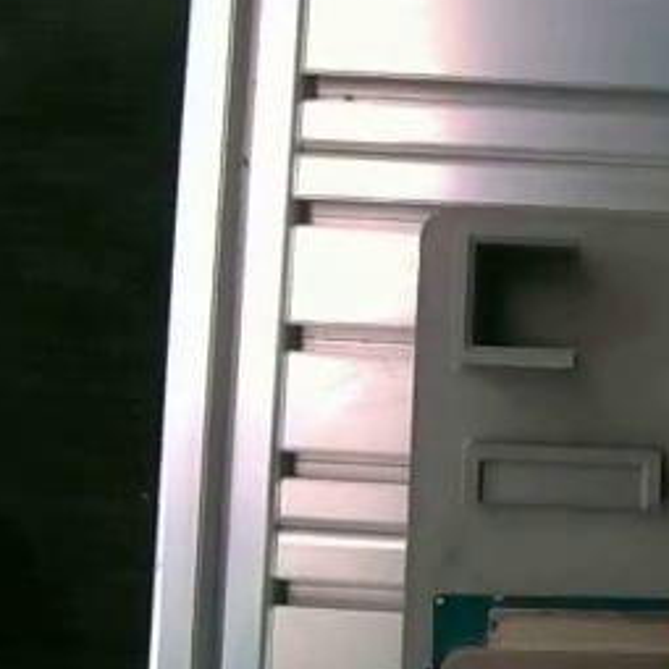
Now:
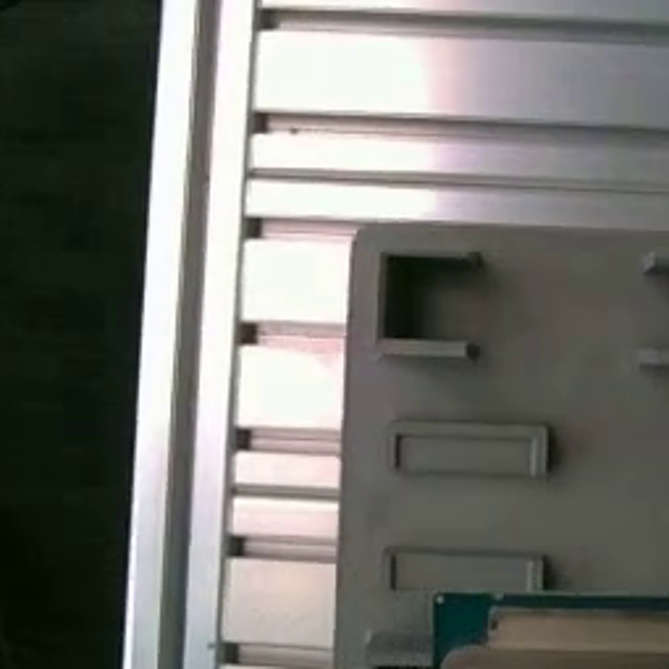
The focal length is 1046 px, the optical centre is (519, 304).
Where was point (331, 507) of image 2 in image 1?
[397, 545]
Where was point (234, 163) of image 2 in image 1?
[280, 135]
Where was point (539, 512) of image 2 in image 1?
[648, 552]
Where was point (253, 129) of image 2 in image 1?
[302, 95]
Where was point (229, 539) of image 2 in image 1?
[272, 581]
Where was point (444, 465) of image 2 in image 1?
[536, 496]
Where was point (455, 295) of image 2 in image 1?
[546, 293]
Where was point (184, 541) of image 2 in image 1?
[220, 585]
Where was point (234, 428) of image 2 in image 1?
[279, 451]
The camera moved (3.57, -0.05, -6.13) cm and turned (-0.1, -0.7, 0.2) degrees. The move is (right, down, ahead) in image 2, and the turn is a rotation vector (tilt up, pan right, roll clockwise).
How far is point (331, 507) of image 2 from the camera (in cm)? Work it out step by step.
Match in image 1: (397, 545)
Lens distortion: small
Corrected for the turn = (397, 545) rotated by (0.1, 0.7, -0.2) degrees = (411, 543)
Shift in x = 411 - 331 = 80 px
Pixels from centre = 411 - 519 = -108 px
Depth = (focal length * move right - pixels from centre * move ahead) / shift = (1046 * 3.57 - (-108) * (-6.13)) / 80 = (3734.22 - 662.04) / 80 = 3072.18 / 80 = 38.4 cm
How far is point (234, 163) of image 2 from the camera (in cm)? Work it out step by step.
Match in image 1: (280, 135)
Lens distortion: small
Corrected for the turn = (280, 135) rotated by (0.1, 0.7, -0.2) degrees = (293, 134)
Shift in x = 293 - 234 = 59 px
Pixels from centre = 293 - 519 = -226 px
Depth = (focal length * move right - pixels from centre * move ahead) / shift = (1046 * 3.57 - (-226) * (-6.13)) / 59 = (3734.22 - 1385.38) / 59 = 2348.84 / 59 = 39.8 cm
